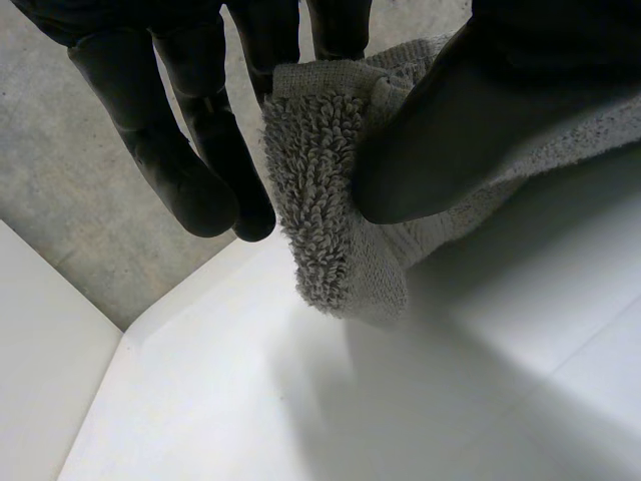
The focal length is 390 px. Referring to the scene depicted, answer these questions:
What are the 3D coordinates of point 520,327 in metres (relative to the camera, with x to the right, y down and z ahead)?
(0.079, 0.033, 0.156)

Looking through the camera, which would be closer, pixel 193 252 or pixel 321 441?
pixel 321 441

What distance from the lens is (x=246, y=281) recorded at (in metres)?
0.418

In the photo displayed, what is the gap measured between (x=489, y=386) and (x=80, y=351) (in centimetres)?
50.8

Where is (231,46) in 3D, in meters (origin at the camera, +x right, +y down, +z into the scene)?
(-0.133, -0.292, 0.579)

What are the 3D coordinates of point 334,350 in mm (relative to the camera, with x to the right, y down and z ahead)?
(7, 60, 221)

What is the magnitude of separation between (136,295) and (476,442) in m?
0.603

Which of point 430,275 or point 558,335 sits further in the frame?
point 430,275

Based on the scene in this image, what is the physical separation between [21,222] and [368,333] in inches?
22.66

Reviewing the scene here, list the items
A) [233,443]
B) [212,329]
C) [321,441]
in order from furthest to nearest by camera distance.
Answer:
[212,329] → [233,443] → [321,441]

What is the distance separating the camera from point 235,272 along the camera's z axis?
1.550ft

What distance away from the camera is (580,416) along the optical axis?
0.118m

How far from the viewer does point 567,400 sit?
124mm

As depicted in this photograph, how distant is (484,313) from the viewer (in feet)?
0.566

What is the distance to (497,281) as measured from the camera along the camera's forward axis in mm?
183

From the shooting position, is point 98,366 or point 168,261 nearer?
point 98,366

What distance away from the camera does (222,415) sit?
0.777 feet

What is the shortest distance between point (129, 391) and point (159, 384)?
0.064 meters

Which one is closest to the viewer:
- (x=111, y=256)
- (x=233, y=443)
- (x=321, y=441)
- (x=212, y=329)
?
(x=321, y=441)

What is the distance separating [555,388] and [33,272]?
60.4 cm

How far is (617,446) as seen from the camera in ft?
0.349

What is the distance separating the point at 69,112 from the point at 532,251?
23.82 inches

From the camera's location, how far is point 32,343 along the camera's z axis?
42.6 cm
